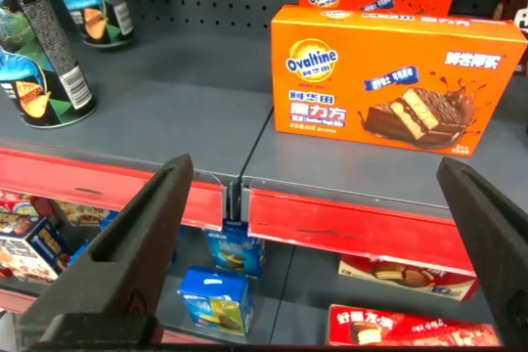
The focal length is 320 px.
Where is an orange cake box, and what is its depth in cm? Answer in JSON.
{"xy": [390, 79], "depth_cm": 24.1}
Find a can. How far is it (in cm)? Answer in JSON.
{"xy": [29, 60], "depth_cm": 26.4}
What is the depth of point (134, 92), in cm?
35.5
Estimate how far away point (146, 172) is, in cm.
27.4
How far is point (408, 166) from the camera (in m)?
0.261
